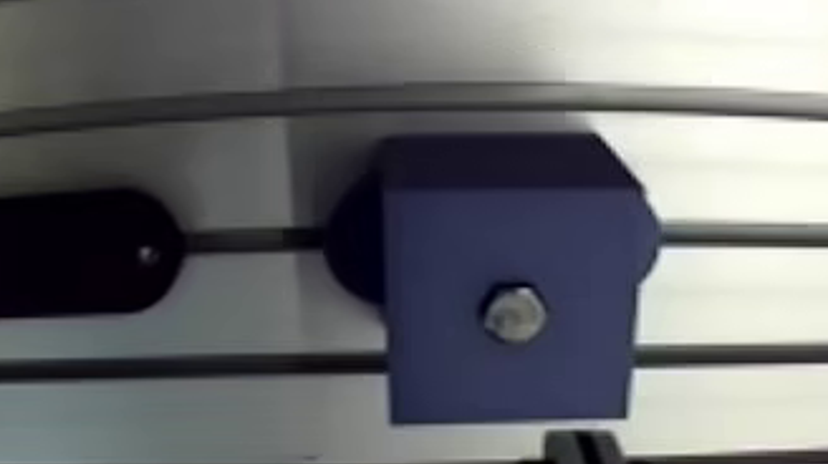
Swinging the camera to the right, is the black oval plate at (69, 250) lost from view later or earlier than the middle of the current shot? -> earlier
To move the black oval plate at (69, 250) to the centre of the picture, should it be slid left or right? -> right
